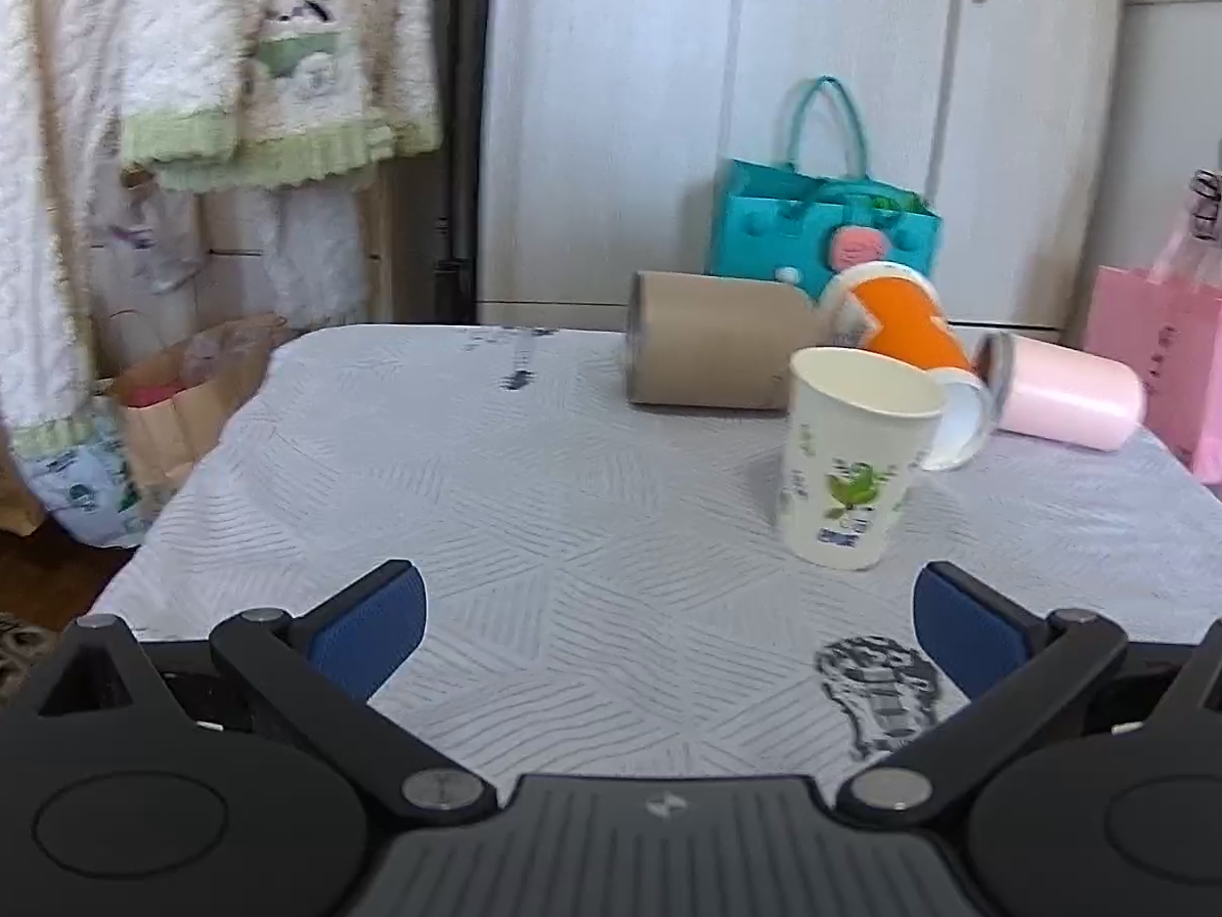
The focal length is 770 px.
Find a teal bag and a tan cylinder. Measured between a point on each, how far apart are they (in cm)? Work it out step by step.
Teal bag: at (780, 221), depth ≈ 94.6 cm
Tan cylinder: at (711, 342), depth ≈ 41.7 cm
Gap across the image ≈ 22.4 cm
Depth gap = 94.6 − 41.7 = 52.9 cm
Straight-line distance = √(gap across the image² + depth gap²) = √(22.4² + 52.9²) = 57.4 cm
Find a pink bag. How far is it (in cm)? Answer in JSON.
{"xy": [1177, 322], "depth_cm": 91.7}
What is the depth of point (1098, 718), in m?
0.081
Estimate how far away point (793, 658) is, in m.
0.270
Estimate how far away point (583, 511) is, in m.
0.347
